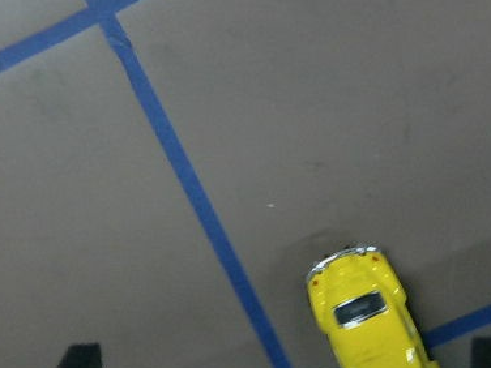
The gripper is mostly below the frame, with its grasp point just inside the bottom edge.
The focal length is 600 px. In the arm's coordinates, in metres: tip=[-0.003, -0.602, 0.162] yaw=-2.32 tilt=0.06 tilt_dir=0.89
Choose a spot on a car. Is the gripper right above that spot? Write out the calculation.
Car: at (355, 291)
Where the gripper would land: (281, 213)
Offset right in the picture ≈ 0.037 m
Offset up in the picture ≈ -0.034 m
Picture right, in the arm's axes = (cos(yaw), sin(yaw)) = (cos(-2.32), sin(-2.32)) = (-0.681, -0.732)
Picture up, in the arm's axes = (-sin(yaw), cos(yaw)) = (0.732, -0.681)
Move = offset right * picture right + offset up * picture up = 0.037 * (-0.681, -0.732) + (-0.034) * (0.732, -0.681) = (-0.050, -0.004) m
New position = tip + move = (-0.003, -0.602) + (-0.050, -0.004) = (-0.053, -0.606) m
Length of the move = sqrt((-0.050)^2 + (-0.004)^2) = 0.050 m
Lined up (within 0.02 m)? 0.050 >= 0.02, so no
